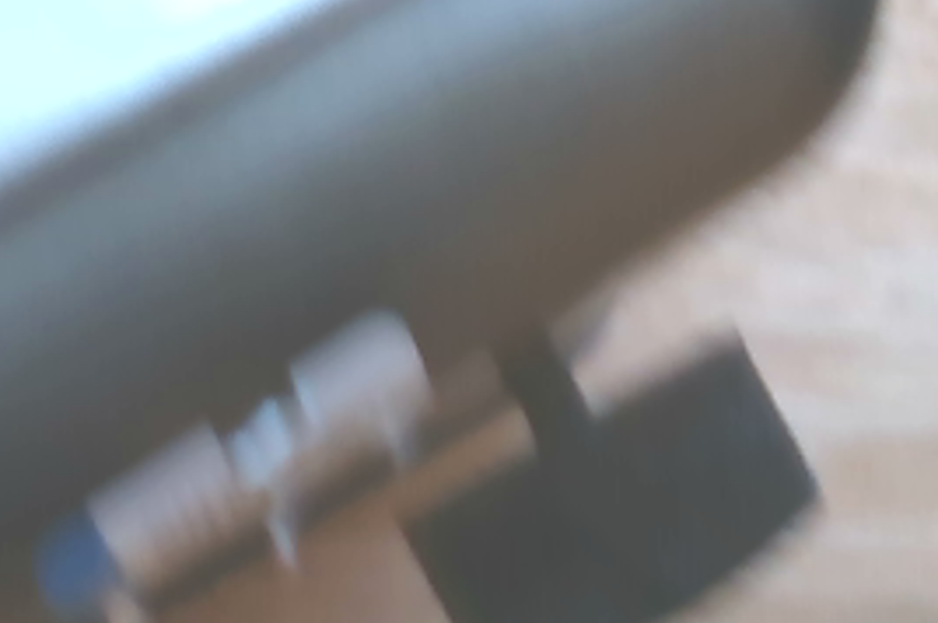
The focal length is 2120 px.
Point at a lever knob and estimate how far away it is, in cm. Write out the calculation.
Position in the image: (610, 512)
Edges: (424, 570), (768, 397)
Apparent size = sqrt((768 - 424)**2 + (570 - 397)**2) = 385 px
True size ~ 3.5 cm
Distance = focal length * true size / apparent size = 2120 * 3.5 / 385 = 19.3 cm
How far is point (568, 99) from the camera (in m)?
0.150
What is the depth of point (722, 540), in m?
0.188
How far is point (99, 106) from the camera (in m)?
0.144
